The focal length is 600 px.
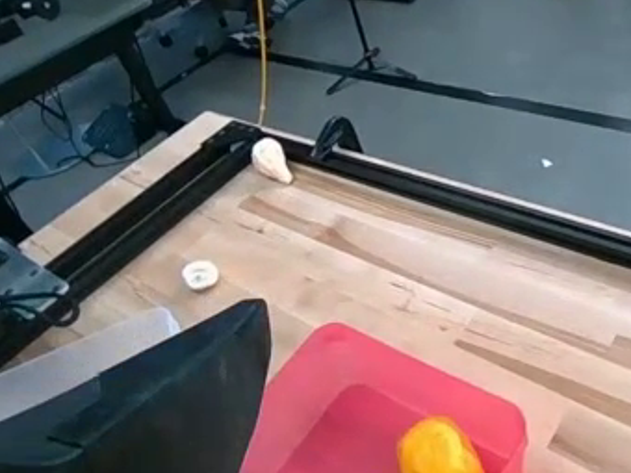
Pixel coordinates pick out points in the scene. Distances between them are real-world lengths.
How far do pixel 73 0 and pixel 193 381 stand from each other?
116.6cm

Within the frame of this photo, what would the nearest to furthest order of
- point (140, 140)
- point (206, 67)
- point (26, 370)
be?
point (26, 370), point (140, 140), point (206, 67)

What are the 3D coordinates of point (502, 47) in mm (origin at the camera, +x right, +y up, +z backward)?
(888, 907, -2747)

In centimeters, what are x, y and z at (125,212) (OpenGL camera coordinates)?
(-22.8, 3.1, -80.5)

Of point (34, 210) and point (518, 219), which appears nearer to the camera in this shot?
point (518, 219)

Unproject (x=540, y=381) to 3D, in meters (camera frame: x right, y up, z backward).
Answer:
(0.177, -0.114, -0.452)

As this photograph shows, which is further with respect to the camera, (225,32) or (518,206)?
(225,32)

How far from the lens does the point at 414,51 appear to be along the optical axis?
9.791 ft

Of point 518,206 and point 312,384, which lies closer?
point 312,384

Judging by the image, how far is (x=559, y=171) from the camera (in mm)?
1971

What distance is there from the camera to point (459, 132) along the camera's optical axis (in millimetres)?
2348

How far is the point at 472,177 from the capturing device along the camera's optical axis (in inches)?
83.25

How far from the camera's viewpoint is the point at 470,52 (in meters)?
2.80

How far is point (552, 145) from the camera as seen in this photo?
82.55 inches

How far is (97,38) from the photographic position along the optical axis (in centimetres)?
101.2

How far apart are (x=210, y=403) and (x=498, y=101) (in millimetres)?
2523

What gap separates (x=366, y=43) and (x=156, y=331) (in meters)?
2.81

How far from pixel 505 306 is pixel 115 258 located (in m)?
0.45

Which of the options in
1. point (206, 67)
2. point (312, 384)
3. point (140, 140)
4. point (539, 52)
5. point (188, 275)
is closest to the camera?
point (312, 384)

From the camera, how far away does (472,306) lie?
20.74 inches

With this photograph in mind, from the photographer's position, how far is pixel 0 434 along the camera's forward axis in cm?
7.0

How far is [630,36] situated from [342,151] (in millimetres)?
2332

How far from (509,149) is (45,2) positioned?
1586mm
